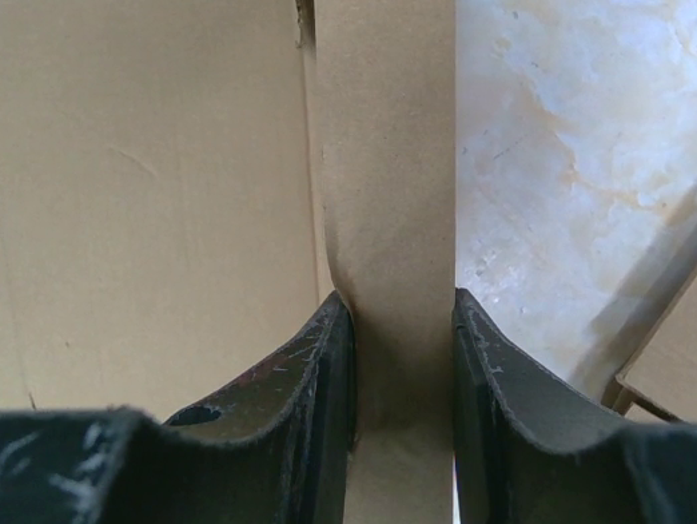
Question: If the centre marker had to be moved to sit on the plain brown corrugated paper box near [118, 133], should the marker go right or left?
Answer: Left

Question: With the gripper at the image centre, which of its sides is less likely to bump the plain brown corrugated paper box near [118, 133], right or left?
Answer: Right

